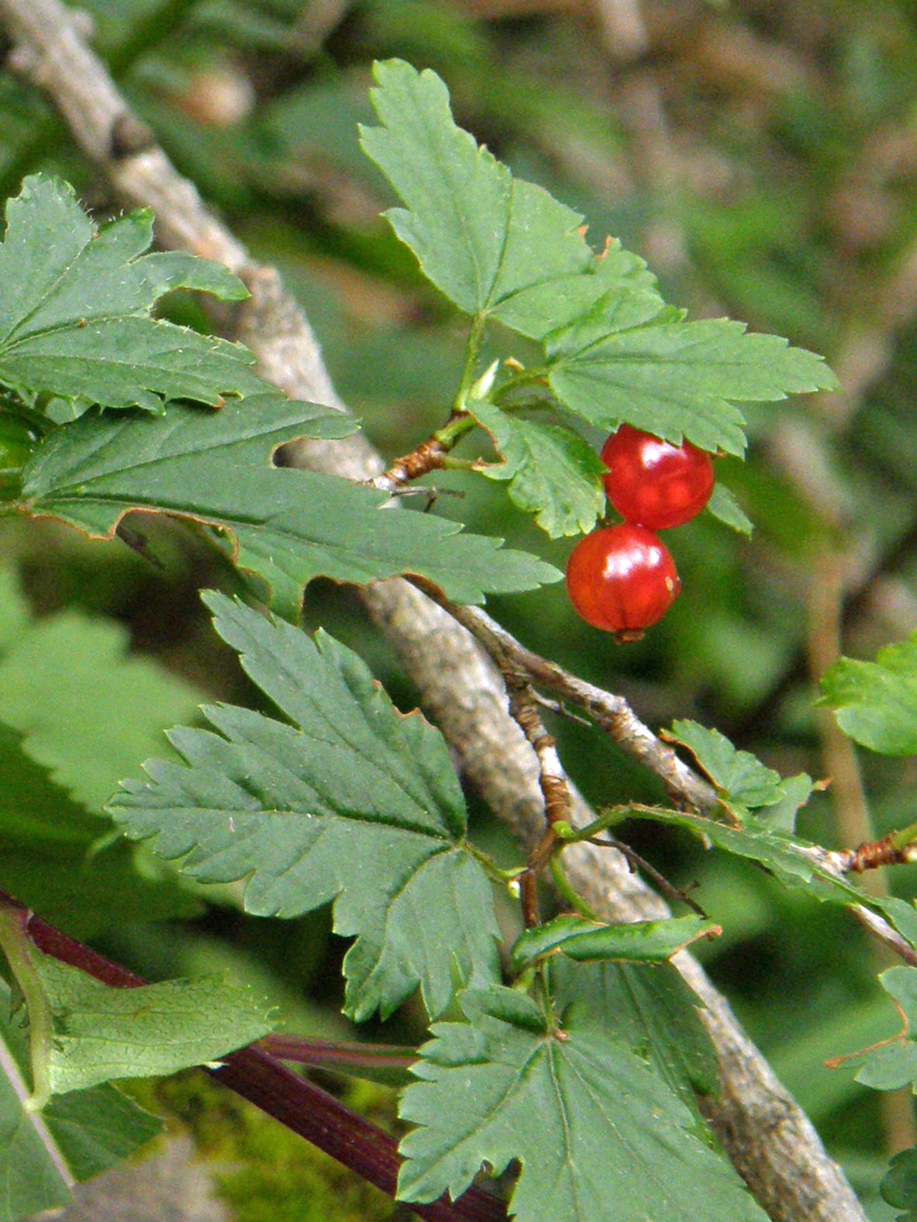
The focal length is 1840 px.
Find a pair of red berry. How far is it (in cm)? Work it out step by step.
Location: (634, 546)
Endpoints: (607, 629), (667, 441)
Span in pixels = √((667 − 607)² + (629 − 441)²) = 197 px
True span ≈ 1.5 cm
Depth = focal length × true span / span in pixels = 1840 × 1.5 / 197 = 14.0 cm
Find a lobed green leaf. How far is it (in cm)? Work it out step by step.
Location: (259, 500)
Endpoints: (43, 445), (557, 577)
Span in pixels = √((557 − 43)² + (577 − 445)²) = 531 px
True span ≈ 3.6 cm
Depth = focal length × true span / span in pixels = 1840 × 3.6 / 531 = 12.5 cm
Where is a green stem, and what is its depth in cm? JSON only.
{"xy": [469, 363], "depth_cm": 13.7}
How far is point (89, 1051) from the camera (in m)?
0.12
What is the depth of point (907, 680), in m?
0.14
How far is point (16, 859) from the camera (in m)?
0.14
